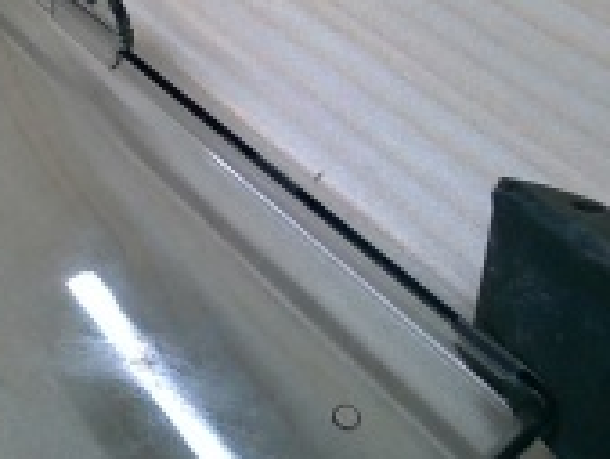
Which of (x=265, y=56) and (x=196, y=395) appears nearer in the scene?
(x=196, y=395)

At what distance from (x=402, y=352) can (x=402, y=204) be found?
0.023 m

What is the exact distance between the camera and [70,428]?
0.380 feet

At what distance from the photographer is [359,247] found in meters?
0.124

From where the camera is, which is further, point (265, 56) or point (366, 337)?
point (265, 56)

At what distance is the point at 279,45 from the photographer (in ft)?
0.467

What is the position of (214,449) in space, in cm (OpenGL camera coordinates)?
(-1.3, -3.1, -11.3)

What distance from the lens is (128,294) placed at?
0.407ft

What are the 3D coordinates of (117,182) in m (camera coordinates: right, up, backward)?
(-0.033, 0.008, -0.134)

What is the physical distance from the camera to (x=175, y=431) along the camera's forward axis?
0.374 ft

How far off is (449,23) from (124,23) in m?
0.060

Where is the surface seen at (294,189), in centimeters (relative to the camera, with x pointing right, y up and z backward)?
(-0.2, 0.7, -12.9)

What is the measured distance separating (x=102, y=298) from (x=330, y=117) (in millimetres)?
48

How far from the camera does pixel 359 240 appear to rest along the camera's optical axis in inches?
4.89

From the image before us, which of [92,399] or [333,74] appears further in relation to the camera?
[333,74]

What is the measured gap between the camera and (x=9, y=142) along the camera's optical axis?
14.1 cm

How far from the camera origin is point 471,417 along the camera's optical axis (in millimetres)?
111

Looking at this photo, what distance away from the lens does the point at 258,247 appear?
0.125 meters

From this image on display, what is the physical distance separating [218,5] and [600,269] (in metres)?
0.094

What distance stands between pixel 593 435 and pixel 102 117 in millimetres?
94

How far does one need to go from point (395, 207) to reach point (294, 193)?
16 millimetres
